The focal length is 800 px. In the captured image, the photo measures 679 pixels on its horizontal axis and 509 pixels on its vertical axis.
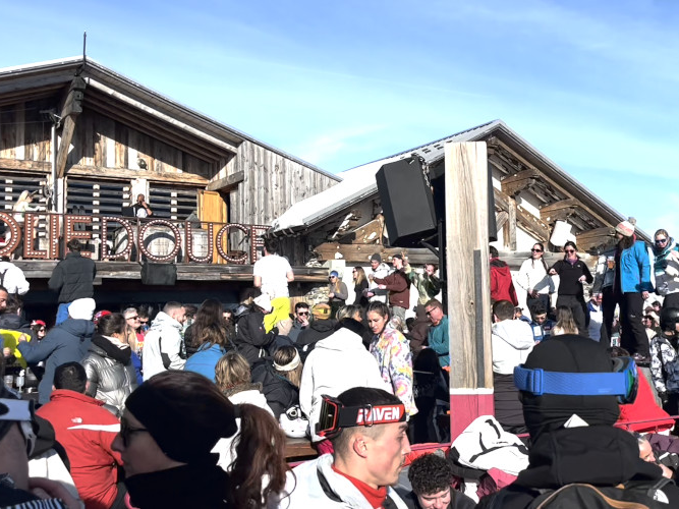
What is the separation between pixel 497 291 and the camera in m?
11.3

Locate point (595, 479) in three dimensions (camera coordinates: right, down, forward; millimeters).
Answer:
(694, 612, 2164)

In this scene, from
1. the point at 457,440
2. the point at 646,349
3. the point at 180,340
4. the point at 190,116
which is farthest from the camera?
the point at 190,116

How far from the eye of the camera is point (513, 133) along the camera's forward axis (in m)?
17.2

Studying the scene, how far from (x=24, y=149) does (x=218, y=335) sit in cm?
1103

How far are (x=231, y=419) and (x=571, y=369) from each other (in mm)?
1069

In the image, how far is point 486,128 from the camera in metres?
16.8

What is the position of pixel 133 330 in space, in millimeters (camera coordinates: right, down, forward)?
(-2567, 947, 9982)

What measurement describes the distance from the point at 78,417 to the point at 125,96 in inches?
494

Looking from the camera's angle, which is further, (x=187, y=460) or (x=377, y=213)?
(x=377, y=213)

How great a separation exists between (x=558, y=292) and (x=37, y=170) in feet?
34.9

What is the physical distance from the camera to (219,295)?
16.6 m

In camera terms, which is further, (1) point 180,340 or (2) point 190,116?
(2) point 190,116

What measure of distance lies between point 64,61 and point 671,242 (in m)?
10.9

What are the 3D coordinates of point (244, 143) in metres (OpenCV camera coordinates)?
(-2.02, -2.38, 17.04)

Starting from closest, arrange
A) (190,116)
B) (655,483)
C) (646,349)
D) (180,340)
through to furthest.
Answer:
(655,483) < (180,340) < (646,349) < (190,116)

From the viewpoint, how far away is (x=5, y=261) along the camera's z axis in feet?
40.2

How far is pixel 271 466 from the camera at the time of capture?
2902mm

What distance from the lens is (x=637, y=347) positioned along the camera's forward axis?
10.4 m

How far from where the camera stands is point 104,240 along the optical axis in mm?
14905

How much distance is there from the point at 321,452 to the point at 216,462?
130 inches

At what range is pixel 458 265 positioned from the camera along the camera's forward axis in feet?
17.4

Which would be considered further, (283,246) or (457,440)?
(283,246)
